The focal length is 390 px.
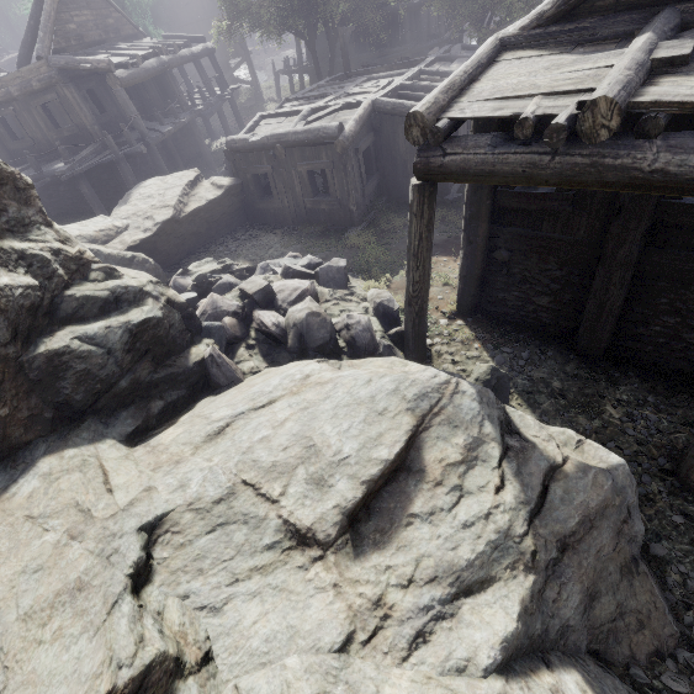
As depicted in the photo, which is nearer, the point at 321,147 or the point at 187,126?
the point at 321,147

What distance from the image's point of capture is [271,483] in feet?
15.1

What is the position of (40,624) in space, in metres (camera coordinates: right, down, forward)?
(-2.53, 2.28, 3.09)

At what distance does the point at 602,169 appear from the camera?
4.40 meters

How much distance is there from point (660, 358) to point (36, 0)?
2577cm

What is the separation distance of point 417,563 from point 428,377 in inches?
89.2

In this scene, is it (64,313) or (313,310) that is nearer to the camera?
(64,313)

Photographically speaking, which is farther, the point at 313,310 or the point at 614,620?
the point at 313,310

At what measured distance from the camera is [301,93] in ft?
55.9

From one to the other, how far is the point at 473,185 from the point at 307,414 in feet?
17.3

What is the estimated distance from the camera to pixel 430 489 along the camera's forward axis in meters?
4.59

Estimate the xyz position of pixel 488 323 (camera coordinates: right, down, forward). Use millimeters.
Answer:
(3090, -490, 8750)

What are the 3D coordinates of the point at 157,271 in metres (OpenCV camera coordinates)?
(-5.61, -2.18, 11.59)

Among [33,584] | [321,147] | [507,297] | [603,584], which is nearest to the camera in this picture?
[33,584]

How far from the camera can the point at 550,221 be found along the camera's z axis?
7.14m

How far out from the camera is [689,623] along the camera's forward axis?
443 centimetres

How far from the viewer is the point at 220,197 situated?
13.7 meters

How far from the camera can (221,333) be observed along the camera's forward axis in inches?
321

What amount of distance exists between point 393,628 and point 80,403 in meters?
5.23

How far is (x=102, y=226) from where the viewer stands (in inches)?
462

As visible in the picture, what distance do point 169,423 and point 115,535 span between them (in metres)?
2.62

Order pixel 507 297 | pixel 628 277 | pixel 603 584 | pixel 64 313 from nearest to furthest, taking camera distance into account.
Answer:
pixel 603 584 < pixel 64 313 < pixel 628 277 < pixel 507 297

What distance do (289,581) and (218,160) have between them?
24.1m
